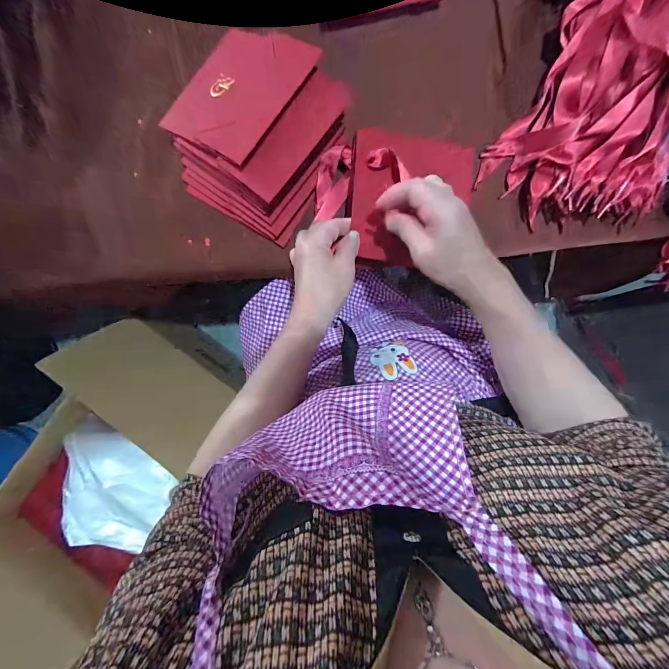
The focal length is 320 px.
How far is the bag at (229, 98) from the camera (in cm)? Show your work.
Edges: (282, 34), (198, 145)
Actual size ≈ 14.5 cm
Apparent size = √((282 - 198)² + (145 - 34)²) = 139 px
Depth = focal length · actual size / apparent size = 320 · 14.5 / 139 = 33.4 cm
